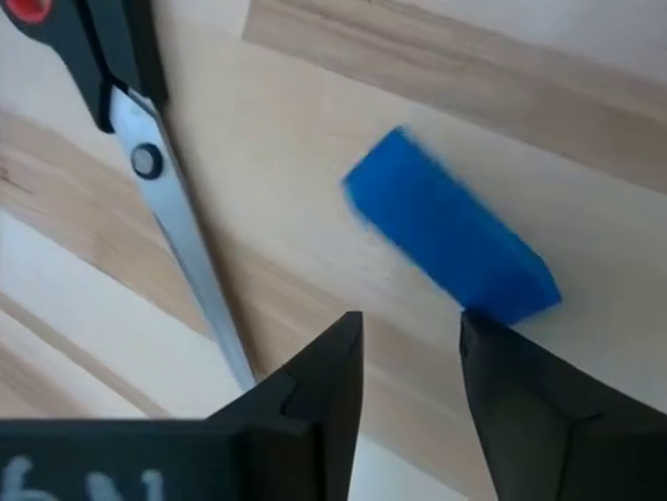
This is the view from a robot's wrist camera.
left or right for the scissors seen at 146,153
left
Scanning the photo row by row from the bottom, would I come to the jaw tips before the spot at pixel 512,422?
no
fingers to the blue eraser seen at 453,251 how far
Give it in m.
0.021
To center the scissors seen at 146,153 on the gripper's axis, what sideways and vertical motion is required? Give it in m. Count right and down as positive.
[-0.076, -0.037]
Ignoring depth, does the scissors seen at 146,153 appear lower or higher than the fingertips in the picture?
higher
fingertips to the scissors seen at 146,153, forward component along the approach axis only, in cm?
3.7
